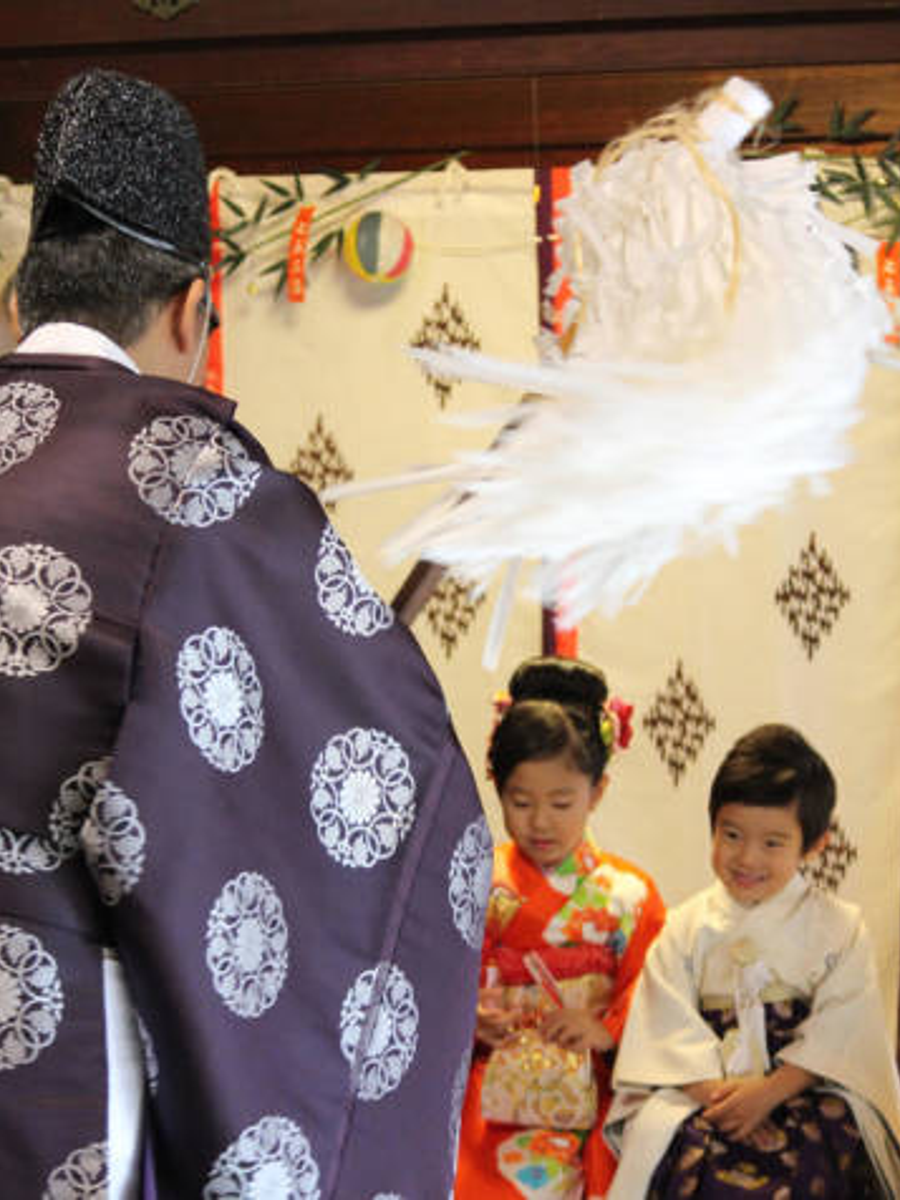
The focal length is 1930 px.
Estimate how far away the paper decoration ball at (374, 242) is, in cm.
512.5
